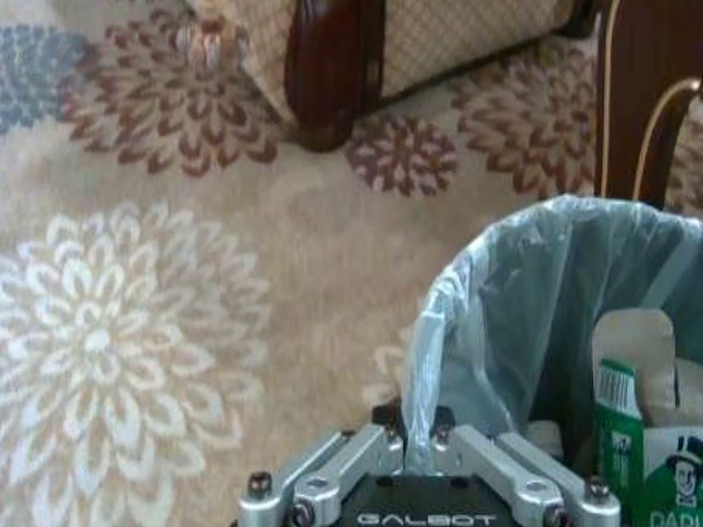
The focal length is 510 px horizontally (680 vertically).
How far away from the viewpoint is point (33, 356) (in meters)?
0.706

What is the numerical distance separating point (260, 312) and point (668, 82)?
583 millimetres

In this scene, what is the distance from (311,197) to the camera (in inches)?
36.87

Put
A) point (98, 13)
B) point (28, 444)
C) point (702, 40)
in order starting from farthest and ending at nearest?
point (98, 13) → point (28, 444) → point (702, 40)

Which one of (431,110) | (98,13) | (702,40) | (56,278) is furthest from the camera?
(98,13)

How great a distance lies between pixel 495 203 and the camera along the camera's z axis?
3.125 feet

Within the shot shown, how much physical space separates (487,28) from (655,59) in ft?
2.091

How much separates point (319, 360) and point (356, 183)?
0.339m

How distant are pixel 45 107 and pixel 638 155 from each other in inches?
43.55

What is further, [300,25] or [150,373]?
[300,25]

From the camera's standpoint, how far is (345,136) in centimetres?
102.5

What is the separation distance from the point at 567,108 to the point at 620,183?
24.01 inches

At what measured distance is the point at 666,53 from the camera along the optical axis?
21.23 inches

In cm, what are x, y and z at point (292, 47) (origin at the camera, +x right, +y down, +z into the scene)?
(-10.2, -28.7, 89.1)

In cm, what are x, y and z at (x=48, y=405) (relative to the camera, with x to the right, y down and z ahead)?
(-38.1, 13.5, 66.1)

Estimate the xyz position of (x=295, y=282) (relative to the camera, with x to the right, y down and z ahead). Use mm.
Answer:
(-86, 21, 806)

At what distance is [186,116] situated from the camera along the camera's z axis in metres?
1.079

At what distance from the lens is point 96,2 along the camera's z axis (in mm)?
1391

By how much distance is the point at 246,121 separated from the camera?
1078mm

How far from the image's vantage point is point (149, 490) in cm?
59.9

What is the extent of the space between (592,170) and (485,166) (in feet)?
0.776

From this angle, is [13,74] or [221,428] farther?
[13,74]

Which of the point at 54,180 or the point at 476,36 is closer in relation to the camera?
the point at 54,180
